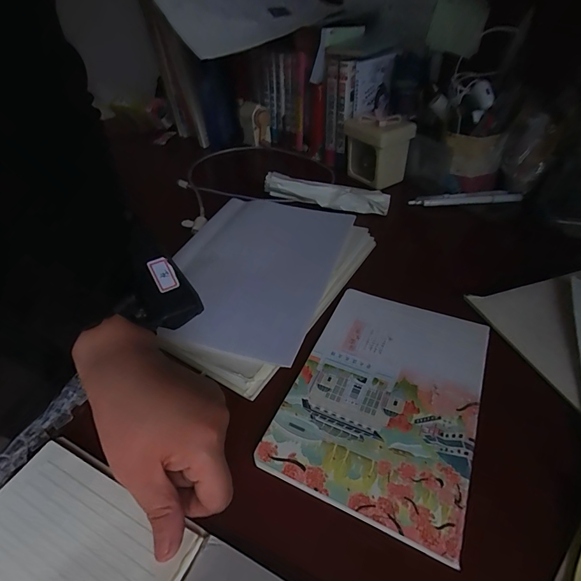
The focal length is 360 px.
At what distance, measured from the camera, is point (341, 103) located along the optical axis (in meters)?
0.570

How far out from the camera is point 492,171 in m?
0.506

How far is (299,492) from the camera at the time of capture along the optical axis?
9.70 inches

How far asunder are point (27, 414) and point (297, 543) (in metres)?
0.387

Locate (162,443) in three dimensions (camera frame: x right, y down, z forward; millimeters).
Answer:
(-76, 91, 213)

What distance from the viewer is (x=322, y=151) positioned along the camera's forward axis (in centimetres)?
66.2

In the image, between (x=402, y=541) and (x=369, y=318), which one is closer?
(x=402, y=541)

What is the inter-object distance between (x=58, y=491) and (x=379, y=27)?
0.786m

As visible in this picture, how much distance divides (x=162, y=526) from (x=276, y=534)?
2.73 inches

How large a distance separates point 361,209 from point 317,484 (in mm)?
377

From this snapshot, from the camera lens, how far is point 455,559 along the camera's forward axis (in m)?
0.209

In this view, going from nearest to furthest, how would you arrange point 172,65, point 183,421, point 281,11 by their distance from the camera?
point 183,421 < point 281,11 < point 172,65

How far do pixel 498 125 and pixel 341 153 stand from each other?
23.5 centimetres

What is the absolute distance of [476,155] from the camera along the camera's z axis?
50.0 cm

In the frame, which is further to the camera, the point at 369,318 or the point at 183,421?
the point at 369,318

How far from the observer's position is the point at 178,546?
0.697 feet

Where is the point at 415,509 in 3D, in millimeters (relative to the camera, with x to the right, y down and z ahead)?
(80, 140, 229)

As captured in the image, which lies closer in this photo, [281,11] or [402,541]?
[402,541]

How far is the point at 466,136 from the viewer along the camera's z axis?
488mm

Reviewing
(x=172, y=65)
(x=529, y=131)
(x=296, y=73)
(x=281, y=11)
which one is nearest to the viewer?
(x=529, y=131)

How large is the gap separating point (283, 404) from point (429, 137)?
444 mm

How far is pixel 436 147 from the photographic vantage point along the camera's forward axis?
0.511 metres

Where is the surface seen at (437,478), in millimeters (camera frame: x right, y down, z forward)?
(99, 127, 242)
